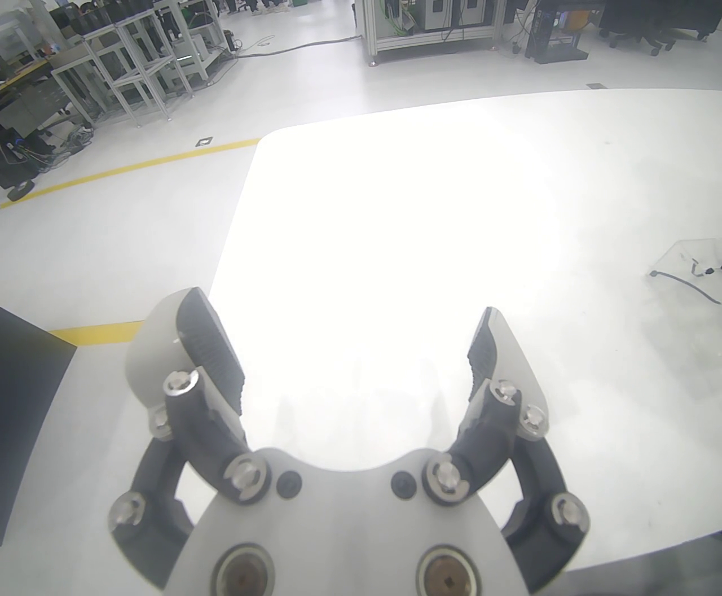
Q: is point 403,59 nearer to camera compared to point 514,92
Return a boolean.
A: false
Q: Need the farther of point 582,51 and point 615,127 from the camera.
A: point 582,51
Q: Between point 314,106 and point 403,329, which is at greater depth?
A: point 314,106
